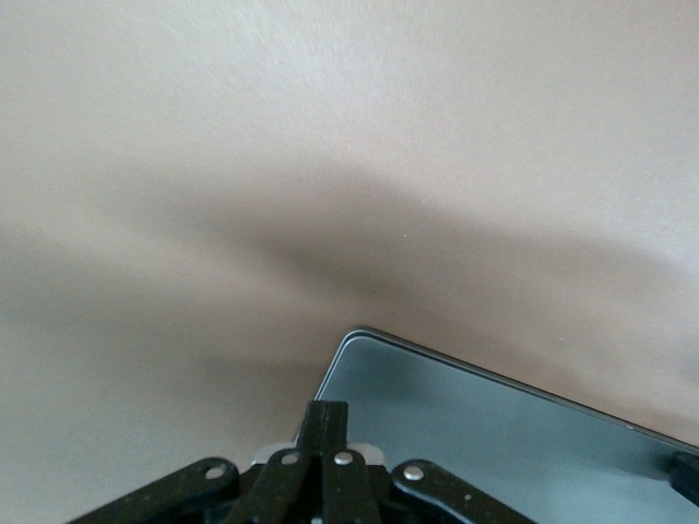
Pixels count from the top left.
- pixel x=564, y=502 depth value (mm): 254
- pixel x=426, y=219 depth value (mm): 200
- pixel x=426, y=131 depth value (mm): 187
- pixel x=115, y=292 depth value (mm): 198
- pixel x=525, y=227 depth value (mm): 205
- pixel x=641, y=313 depth value (mm): 226
- pixel x=576, y=246 depth (from camera) (mm): 210
- 3D distance between pixel x=525, y=227 and pixel x=426, y=131 (mm): 68
